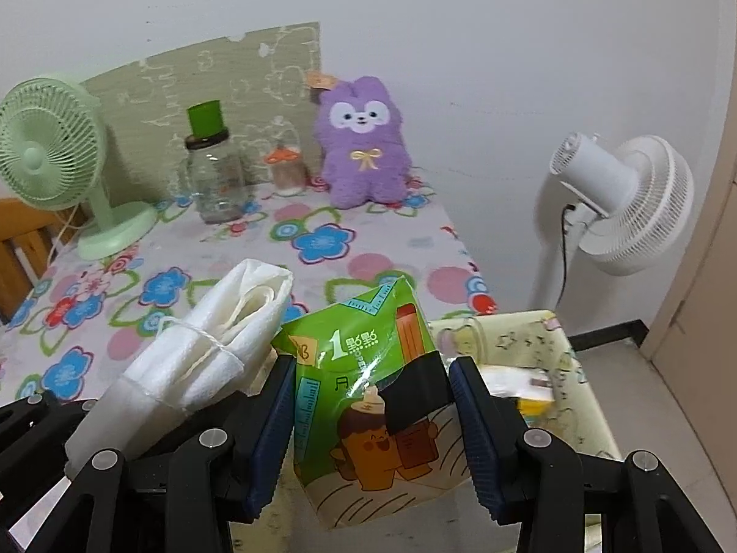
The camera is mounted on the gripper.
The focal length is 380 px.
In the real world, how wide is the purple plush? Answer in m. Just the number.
0.123
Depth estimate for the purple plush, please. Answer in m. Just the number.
0.538
